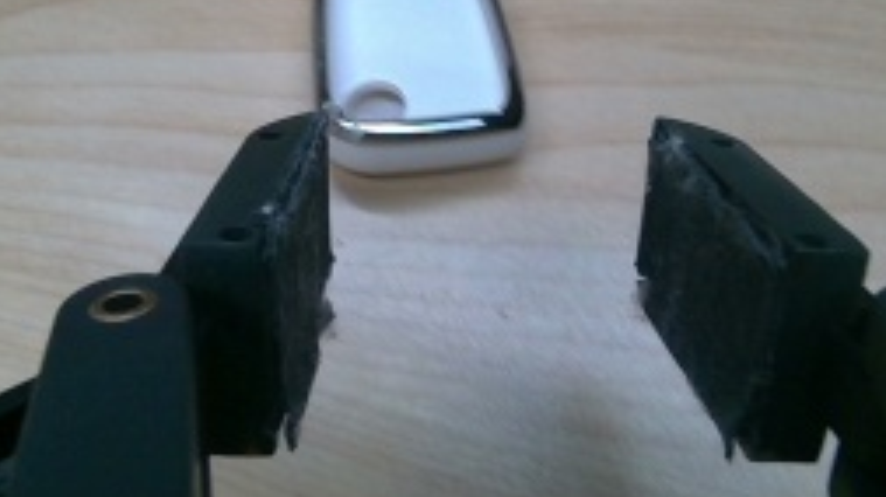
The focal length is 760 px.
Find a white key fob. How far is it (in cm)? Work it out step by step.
Pixel: (418, 78)
Opposite edges: (318, 51), (505, 29)
Span in pixels = √((505 - 318)² + (51 - 29)²) = 188 px
Real span ≈ 3.8 cm
Depth = focal length · real span / span in pixels = 760 · 3.8 / 188 = 15.4 cm
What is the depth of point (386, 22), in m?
0.158
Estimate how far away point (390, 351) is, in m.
0.132
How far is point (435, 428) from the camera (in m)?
0.124
